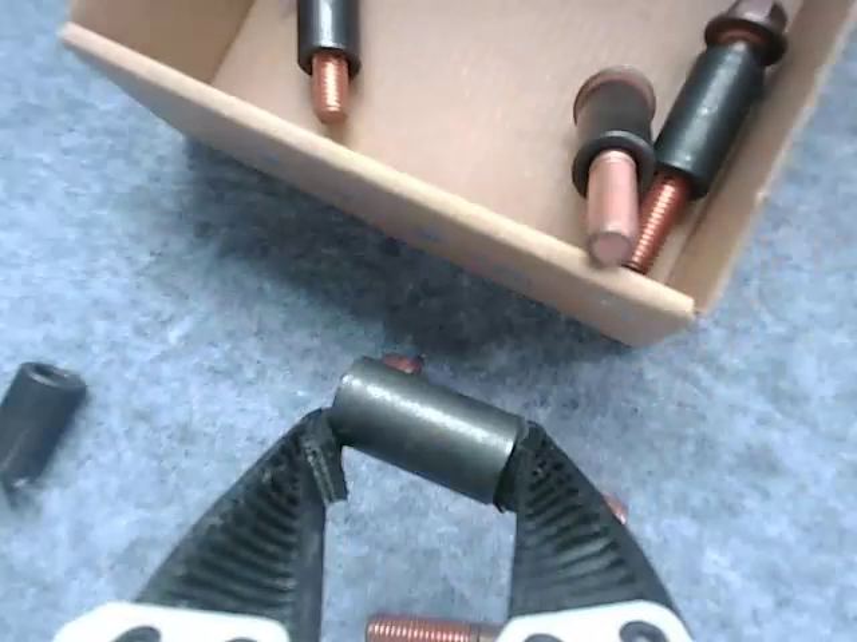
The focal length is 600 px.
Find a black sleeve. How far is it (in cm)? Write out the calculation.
Pixel: (425, 430)
Edges: (336, 391), (507, 462)
Apparent span = √((507 - 336)² + (462 - 391)²) = 185 px
True span ≈ 3.5 cm
Distance = focal length × true span / apparent span = 600 × 3.5 / 185 = 11.4 cm
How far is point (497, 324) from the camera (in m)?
0.167
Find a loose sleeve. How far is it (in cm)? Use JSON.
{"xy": [32, 419], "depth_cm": 16.7}
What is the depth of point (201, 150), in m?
0.186
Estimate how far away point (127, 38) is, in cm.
14.9
